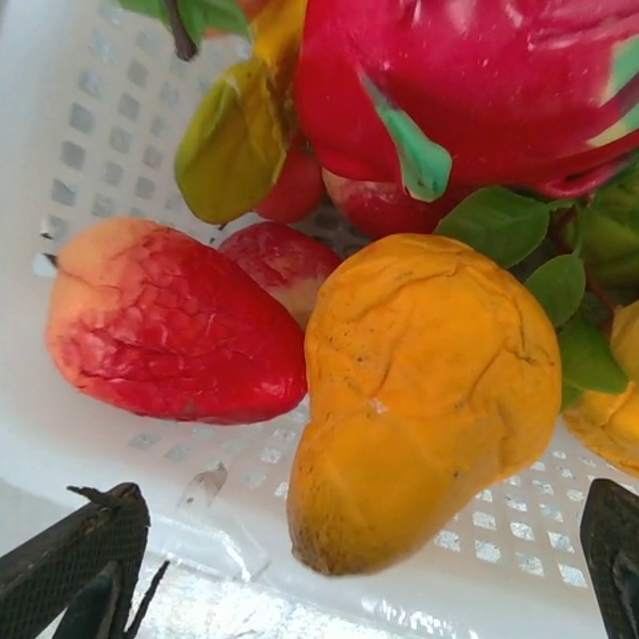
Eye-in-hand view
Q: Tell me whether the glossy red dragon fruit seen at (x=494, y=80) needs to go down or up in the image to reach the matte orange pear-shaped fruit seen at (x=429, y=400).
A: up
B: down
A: B
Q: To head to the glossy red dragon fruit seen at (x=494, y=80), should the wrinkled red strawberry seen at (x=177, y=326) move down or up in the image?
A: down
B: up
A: B
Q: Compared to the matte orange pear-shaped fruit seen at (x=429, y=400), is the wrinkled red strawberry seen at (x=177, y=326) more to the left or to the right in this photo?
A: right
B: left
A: B
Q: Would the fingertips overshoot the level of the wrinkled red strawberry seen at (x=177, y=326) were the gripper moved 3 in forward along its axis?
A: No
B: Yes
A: B
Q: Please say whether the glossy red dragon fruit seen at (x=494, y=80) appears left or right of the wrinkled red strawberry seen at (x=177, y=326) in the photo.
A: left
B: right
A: B
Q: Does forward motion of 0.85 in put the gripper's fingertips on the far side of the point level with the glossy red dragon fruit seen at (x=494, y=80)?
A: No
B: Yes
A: A
